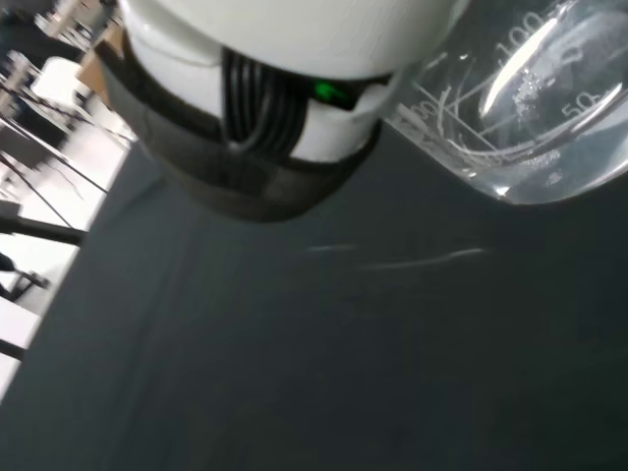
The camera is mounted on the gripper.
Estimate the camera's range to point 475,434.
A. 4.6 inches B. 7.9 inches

B. 7.9 inches

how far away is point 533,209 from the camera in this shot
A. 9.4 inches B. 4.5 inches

A. 9.4 inches

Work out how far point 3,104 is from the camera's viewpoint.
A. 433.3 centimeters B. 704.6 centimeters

A. 433.3 centimeters

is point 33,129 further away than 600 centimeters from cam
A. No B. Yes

A. No

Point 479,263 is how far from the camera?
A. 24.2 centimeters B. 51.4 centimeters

A. 24.2 centimeters

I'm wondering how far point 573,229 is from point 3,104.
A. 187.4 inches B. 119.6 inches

A. 187.4 inches

